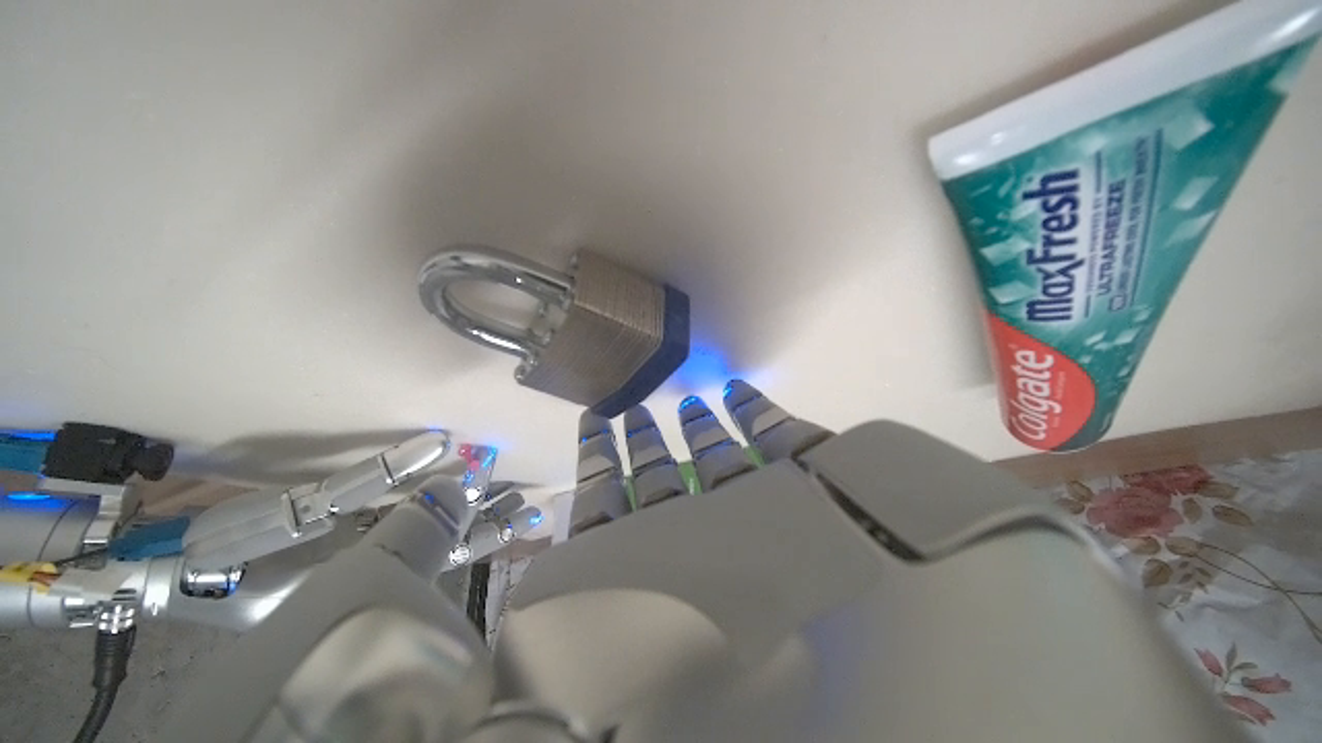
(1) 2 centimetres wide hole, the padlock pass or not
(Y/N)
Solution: N
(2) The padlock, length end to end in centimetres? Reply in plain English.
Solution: In real life, the padlock is about 7.1 centimetres long.
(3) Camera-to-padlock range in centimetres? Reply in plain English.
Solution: The range from the camera to the padlock is 12.0 centimetres.
